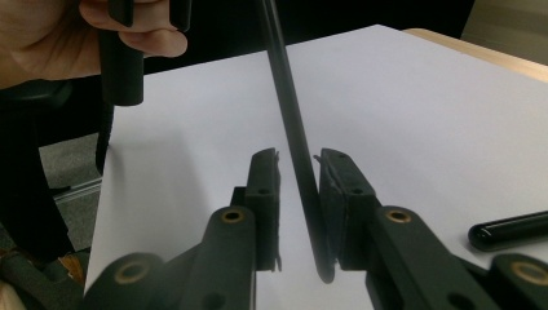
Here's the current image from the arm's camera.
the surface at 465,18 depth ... 110.9 cm
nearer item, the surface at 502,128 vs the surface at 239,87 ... the surface at 502,128
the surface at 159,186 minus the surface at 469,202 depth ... 4.5 cm
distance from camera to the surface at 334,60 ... 43.8 cm
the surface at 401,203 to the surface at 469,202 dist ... 5.0 cm
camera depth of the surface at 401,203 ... 21.5 cm
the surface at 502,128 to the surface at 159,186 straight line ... 33.2 cm
